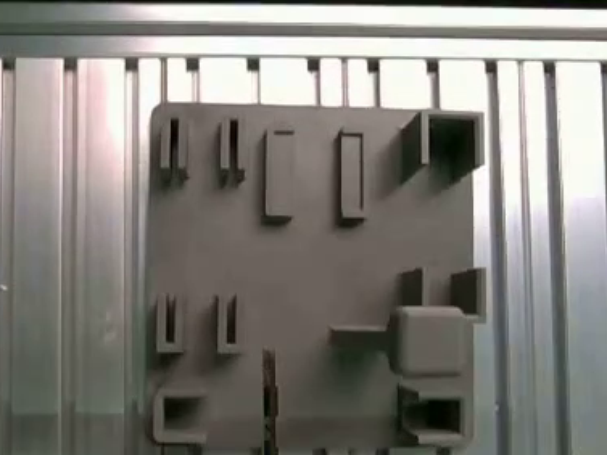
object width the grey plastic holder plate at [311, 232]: 8.0 in.
